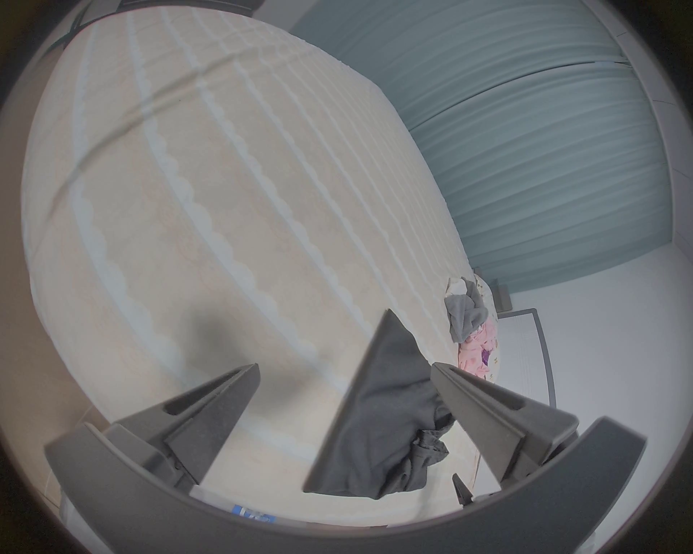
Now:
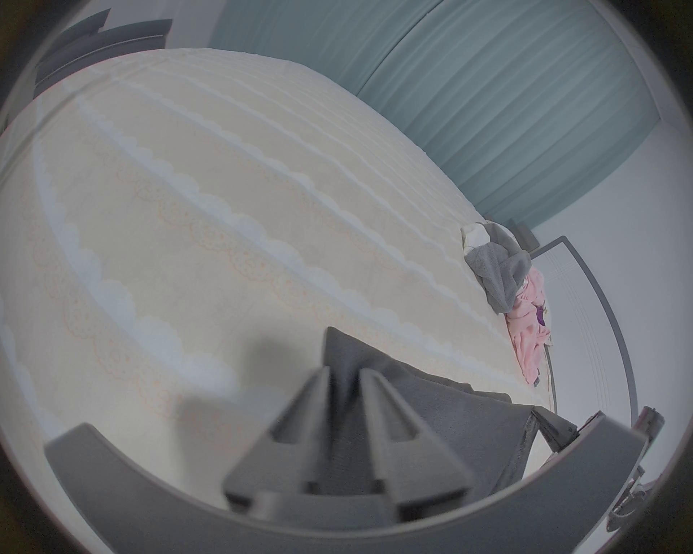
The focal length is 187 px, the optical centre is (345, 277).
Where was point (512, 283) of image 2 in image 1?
[470, 325]
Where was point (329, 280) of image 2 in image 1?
[389, 291]
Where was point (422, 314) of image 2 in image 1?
[415, 319]
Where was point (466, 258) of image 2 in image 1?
[445, 299]
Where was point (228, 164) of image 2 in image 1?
[360, 218]
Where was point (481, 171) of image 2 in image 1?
[486, 232]
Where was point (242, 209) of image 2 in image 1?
[367, 249]
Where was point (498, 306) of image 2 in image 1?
[455, 337]
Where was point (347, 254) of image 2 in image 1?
[395, 281]
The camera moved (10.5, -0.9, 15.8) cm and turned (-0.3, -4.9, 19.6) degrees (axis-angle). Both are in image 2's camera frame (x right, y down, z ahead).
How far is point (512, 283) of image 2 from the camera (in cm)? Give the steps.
Match in image 1: (470, 325)
Lens distortion: too large to triangulate
Depth ≈ 29.2 cm
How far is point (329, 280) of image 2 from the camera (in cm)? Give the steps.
Match in image 1: (389, 291)
Lens distortion: small
With the camera's turn undone = (389, 291) rotated by (0.3, 4.9, -19.6) degrees = (408, 272)
Parallax in x = 408 − 329 = 79 px
Pixels from centre = 408 − 345 = 63 px
Depth = (focal length × move right − pixels from centre × move ahead) / parallax = (187 × 10.5 − 63 × 15.8) / 79 = (1963.5 − 995.4) / 79 = 968.1 / 79 = 12.3 cm
